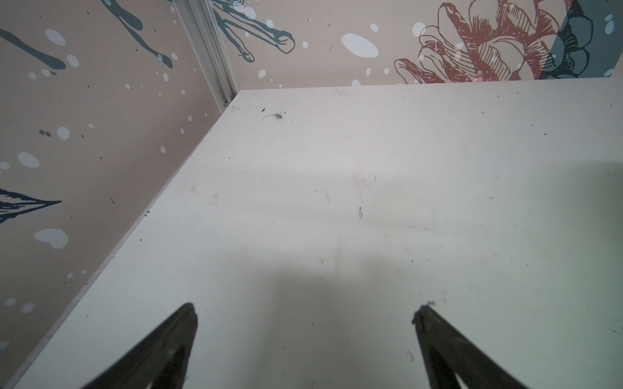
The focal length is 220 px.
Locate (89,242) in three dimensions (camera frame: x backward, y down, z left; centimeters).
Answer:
(-25.7, 5.7, 25.9)

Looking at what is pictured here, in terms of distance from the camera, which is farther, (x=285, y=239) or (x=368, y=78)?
(x=368, y=78)

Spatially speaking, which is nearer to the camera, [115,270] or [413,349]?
[413,349]

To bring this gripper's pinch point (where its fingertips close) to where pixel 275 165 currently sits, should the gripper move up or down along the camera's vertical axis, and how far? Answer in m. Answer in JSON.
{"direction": "up", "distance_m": 0.080}

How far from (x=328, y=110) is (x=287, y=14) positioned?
16.6 centimetres

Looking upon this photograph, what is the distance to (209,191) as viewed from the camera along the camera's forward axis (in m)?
0.26

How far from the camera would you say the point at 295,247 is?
199 mm

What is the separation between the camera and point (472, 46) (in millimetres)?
335

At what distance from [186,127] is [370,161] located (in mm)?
321

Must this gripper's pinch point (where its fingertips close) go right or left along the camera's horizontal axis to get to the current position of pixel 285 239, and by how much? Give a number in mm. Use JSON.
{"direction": "left", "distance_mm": 22}

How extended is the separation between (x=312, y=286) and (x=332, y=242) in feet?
0.13

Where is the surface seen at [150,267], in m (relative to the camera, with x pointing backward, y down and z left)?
(-0.207, 0.068, 0.150)

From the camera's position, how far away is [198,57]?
38.7cm

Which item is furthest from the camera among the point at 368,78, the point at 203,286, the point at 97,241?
the point at 368,78

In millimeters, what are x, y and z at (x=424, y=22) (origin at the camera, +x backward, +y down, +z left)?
(-329, -239, -176)

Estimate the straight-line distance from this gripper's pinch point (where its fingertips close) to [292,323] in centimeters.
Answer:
7.9

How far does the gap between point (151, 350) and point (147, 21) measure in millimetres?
409

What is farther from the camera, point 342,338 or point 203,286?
point 203,286

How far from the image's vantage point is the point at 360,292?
0.551ft

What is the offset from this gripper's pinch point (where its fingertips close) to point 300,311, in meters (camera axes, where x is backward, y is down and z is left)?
(-0.070, 0.035, 0.006)

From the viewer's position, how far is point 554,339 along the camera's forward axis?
13.6cm

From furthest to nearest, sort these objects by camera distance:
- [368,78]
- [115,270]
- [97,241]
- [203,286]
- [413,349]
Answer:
[368,78], [97,241], [115,270], [203,286], [413,349]

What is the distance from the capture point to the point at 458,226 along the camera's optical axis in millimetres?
192

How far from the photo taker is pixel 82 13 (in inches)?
9.61

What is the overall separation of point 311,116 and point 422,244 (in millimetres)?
232

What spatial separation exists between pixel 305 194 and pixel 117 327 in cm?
19.1

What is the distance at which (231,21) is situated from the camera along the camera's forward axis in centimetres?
37.9
